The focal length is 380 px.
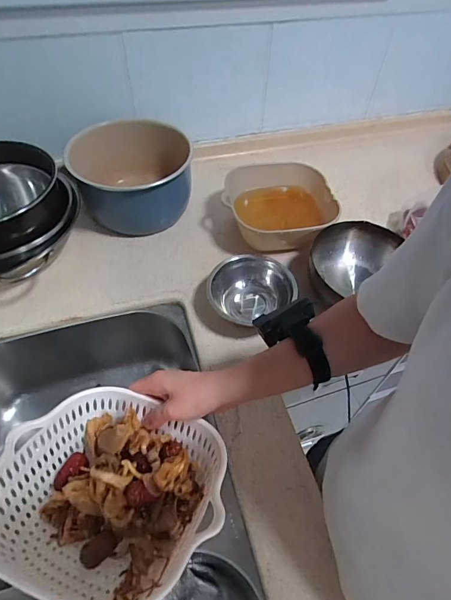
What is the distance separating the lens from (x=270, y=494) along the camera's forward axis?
488 mm

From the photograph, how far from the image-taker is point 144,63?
782 millimetres

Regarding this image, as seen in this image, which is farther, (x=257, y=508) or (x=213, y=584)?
(x=213, y=584)

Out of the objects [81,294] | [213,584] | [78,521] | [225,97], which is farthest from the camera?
[225,97]

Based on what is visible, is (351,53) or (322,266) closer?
(322,266)

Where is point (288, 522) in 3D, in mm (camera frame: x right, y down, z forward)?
(79, 276, 474)

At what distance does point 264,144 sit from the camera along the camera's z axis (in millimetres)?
995

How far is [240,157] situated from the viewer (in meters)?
0.983

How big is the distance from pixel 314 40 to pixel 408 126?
42.9 cm

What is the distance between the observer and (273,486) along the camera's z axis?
0.493m

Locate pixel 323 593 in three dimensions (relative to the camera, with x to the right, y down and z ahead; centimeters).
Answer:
(11.2, 33.3, 43.4)

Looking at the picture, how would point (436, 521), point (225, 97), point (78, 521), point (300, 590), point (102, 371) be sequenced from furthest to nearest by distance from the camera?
point (225, 97), point (102, 371), point (300, 590), point (78, 521), point (436, 521)

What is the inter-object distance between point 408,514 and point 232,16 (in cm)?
93.3

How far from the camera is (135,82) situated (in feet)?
2.647

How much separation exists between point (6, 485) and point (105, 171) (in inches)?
25.70

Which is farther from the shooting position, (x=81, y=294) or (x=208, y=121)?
(x=208, y=121)

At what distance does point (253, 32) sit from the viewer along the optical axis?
84.4 centimetres

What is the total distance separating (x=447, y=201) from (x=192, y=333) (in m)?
0.459

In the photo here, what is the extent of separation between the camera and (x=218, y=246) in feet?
2.497

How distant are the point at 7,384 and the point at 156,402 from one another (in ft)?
1.236

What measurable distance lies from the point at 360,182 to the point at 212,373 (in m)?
0.762

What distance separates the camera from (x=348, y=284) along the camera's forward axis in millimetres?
725

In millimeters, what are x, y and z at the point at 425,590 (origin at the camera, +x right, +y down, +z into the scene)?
(127, 184, 239)
